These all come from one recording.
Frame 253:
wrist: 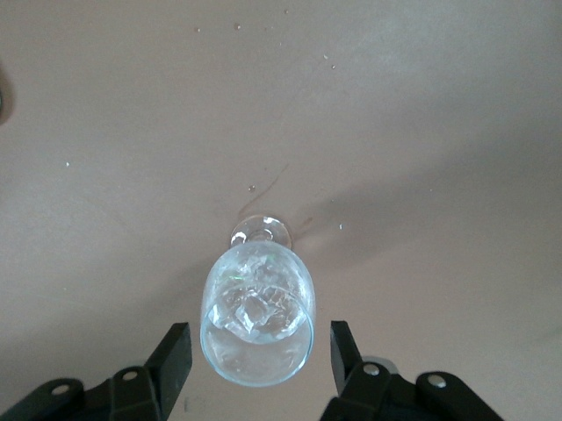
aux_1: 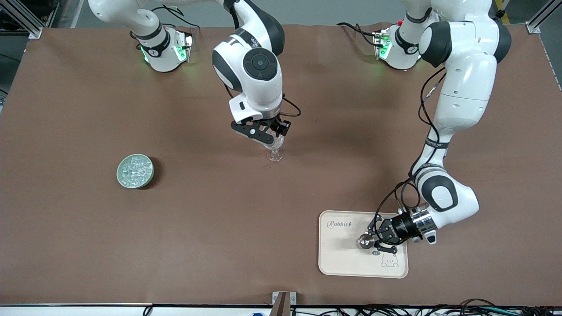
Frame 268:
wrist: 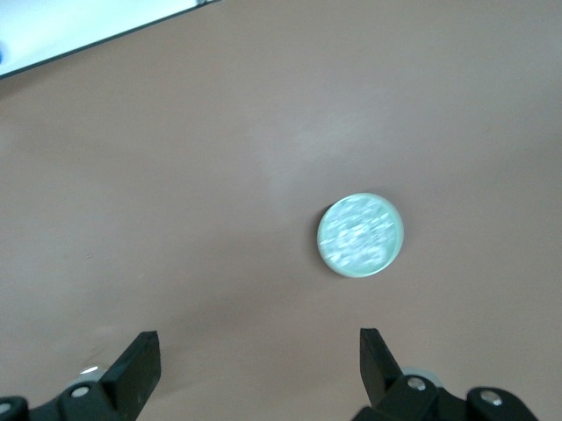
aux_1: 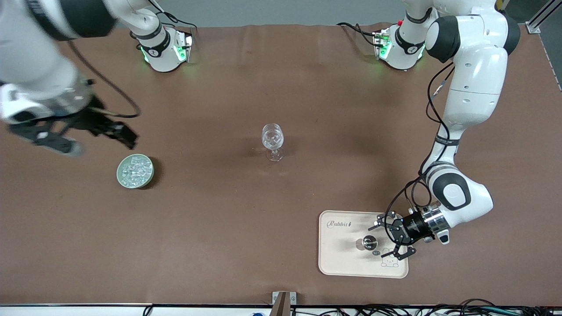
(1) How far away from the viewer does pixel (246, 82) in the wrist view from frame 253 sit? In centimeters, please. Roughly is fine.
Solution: Roughly 36 centimeters.
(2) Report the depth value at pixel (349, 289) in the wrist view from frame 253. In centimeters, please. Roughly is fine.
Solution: Roughly 40 centimeters.
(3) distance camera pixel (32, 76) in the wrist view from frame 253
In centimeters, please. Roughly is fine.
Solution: Roughly 35 centimeters.
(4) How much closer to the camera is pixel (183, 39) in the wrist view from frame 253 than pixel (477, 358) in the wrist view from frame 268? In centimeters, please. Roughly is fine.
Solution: 28 centimeters.
